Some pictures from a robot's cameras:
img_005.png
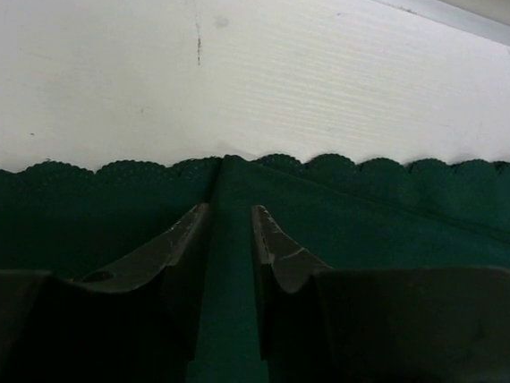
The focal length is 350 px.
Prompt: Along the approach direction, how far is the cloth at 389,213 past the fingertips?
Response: 1.9 centimeters

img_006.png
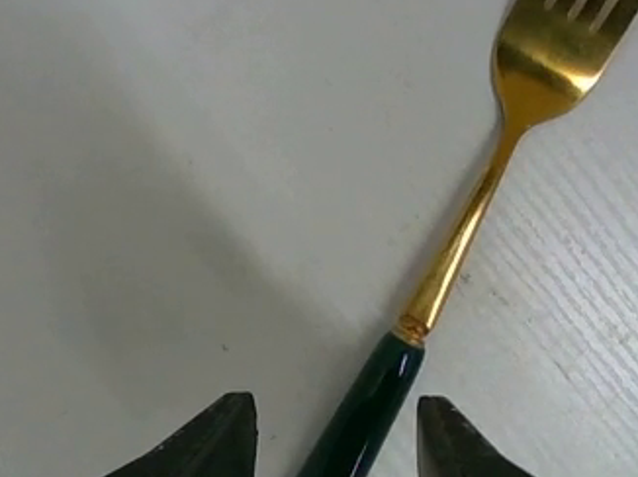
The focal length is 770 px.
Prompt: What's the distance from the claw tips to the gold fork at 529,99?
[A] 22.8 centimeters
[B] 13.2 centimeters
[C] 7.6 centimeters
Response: [C] 7.6 centimeters

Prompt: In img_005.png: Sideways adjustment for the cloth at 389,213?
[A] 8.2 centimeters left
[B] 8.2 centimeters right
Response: [B] 8.2 centimeters right

